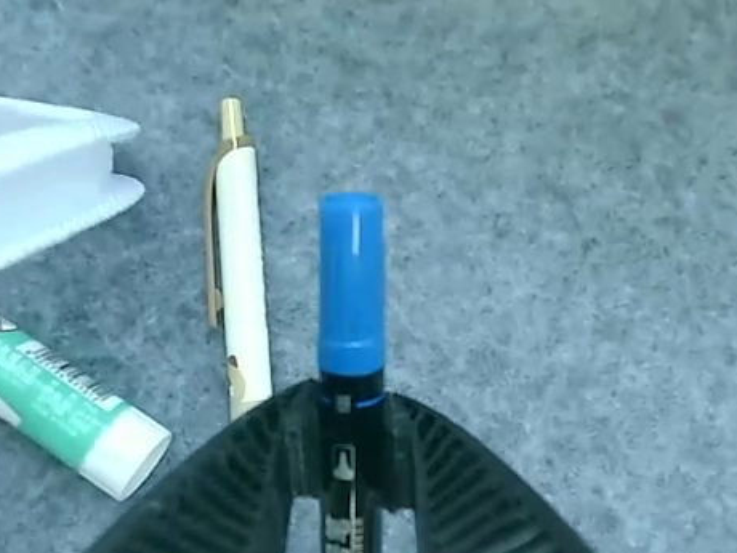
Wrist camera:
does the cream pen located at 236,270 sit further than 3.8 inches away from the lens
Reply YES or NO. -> YES
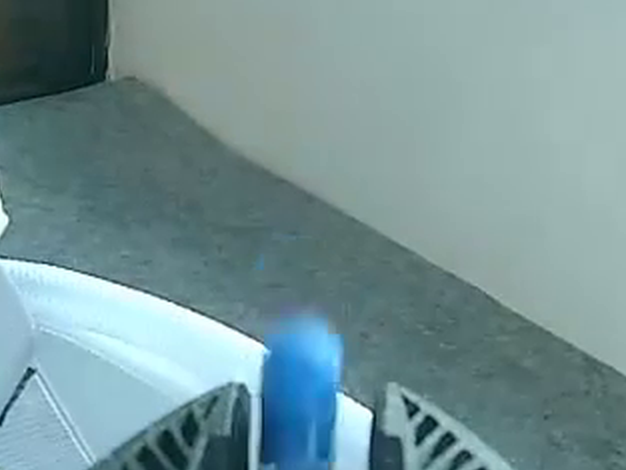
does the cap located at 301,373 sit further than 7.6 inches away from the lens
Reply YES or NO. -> NO
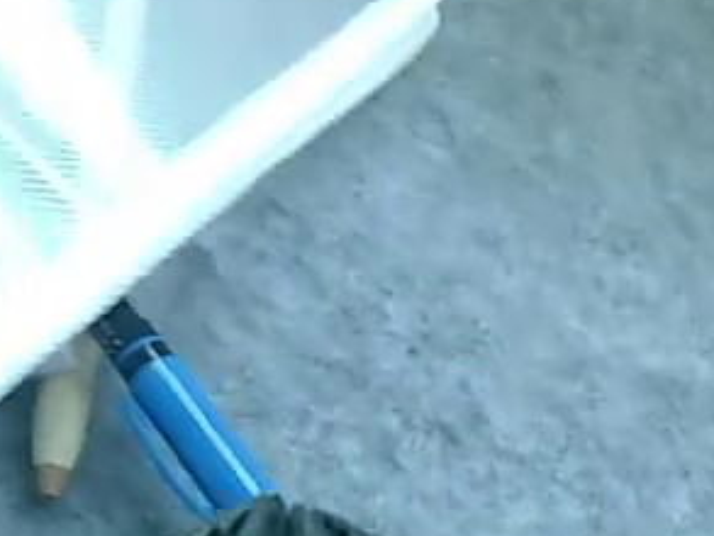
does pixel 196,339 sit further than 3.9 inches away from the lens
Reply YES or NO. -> YES
